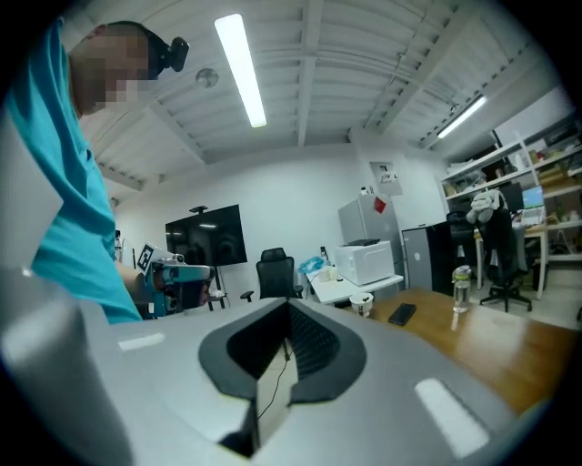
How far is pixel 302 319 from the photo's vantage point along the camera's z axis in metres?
0.09

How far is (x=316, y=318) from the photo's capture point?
0.08 meters

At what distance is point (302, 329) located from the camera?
0.09 meters

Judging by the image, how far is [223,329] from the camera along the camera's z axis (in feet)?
0.20

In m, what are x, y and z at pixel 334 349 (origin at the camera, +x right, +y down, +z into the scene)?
(0.023, 0.062, 0.057)

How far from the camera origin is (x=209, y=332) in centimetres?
5.6

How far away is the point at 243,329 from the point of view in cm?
6.5

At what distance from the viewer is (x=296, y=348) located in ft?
0.30

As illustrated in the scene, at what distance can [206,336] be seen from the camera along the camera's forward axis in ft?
0.17

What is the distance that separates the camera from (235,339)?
0.192 ft
